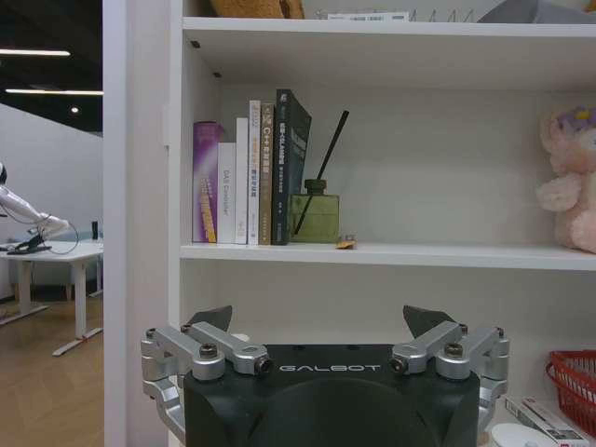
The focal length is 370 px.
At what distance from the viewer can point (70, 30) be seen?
16.152ft

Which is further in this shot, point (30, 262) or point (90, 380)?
point (30, 262)

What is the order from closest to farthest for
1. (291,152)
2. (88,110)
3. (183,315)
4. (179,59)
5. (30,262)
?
(179,59) → (183,315) → (291,152) → (30,262) → (88,110)

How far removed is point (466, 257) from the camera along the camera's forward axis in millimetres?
558

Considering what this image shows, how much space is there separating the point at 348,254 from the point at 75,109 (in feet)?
19.570

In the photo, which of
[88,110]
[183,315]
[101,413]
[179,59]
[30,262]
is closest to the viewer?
[179,59]

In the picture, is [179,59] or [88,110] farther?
[88,110]

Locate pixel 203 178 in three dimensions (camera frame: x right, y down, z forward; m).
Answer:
(-0.162, -0.086, 0.619)

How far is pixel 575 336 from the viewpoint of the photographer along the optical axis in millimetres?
796

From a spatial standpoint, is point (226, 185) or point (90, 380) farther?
point (90, 380)

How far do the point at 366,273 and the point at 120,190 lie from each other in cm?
57.1

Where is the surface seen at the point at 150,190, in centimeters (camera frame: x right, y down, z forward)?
(-33.2, -8.6, 81.4)

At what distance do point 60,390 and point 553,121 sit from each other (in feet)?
8.995

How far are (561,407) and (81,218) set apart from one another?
17.500 feet

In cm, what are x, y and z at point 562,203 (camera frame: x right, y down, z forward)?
(47.3, -4.6, 65.3)

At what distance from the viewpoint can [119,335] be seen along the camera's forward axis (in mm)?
828

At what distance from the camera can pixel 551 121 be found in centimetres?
71.7

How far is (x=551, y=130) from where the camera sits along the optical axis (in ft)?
2.326

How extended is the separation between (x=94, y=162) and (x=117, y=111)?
5.048 metres

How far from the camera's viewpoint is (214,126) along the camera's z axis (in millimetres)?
612

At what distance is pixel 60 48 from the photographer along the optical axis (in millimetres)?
5691

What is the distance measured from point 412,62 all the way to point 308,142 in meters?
0.256

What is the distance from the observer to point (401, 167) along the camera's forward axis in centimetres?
78.5
